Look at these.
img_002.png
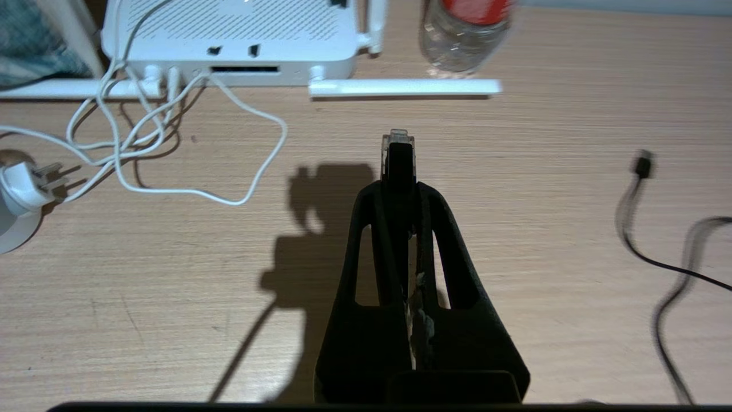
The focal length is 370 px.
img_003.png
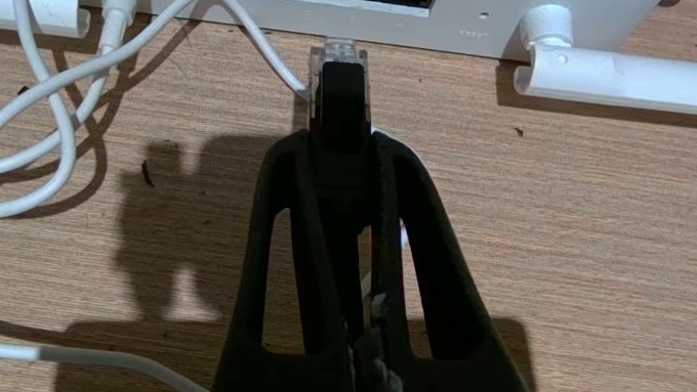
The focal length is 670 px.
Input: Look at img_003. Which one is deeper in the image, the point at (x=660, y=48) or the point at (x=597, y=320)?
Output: the point at (x=660, y=48)
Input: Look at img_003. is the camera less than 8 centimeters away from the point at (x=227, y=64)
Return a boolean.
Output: false
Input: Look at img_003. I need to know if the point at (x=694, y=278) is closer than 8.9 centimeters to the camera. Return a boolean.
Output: false
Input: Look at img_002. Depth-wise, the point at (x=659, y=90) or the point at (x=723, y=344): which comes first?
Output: the point at (x=723, y=344)
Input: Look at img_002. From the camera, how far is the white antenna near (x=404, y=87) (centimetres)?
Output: 31.9 centimeters
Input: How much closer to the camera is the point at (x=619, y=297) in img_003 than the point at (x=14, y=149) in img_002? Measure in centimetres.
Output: 11.1 centimeters
